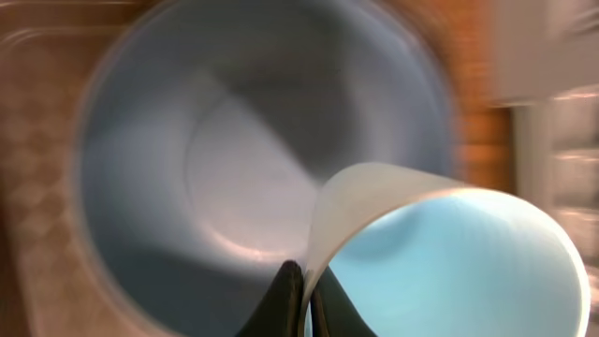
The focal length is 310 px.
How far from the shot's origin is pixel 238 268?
0.204 metres

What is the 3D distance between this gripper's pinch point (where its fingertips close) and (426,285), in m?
0.067

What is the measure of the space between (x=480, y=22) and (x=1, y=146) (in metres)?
0.344

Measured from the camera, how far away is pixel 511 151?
25.2 cm

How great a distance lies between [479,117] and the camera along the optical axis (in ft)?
0.864

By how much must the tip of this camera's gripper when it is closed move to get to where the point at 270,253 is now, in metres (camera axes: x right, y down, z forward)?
(-0.021, 0.025, 0.117)

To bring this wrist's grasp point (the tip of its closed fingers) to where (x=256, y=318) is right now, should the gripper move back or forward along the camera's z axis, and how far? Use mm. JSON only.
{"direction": "back", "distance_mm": 35}

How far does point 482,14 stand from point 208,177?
0.840 feet

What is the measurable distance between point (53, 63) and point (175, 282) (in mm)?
141

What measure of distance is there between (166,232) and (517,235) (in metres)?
0.178

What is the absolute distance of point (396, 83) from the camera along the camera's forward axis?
9.18 inches

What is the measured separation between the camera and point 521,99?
0.231 m

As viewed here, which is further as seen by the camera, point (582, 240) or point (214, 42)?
point (582, 240)

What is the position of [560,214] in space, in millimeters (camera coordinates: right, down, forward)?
(187, 33, 218)

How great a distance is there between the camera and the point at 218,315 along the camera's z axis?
6.82 inches

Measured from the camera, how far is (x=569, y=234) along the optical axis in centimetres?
21.6

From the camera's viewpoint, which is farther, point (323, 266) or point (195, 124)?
point (195, 124)

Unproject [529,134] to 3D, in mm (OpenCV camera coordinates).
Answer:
(174, -27, 230)

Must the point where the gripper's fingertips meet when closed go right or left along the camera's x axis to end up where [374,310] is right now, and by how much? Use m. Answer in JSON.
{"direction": "right", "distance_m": 0.032}

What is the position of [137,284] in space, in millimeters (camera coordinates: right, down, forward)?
(-83, 58, 153)

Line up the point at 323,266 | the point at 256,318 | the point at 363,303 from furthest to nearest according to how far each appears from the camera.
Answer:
the point at 363,303 > the point at 323,266 > the point at 256,318

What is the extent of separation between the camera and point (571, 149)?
20.8 centimetres

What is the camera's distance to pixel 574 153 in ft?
0.681

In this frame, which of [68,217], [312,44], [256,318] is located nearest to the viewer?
[256,318]

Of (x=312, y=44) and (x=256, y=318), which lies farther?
(x=312, y=44)

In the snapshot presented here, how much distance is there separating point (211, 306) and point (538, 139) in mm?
255

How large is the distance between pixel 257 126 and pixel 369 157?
0.086 meters
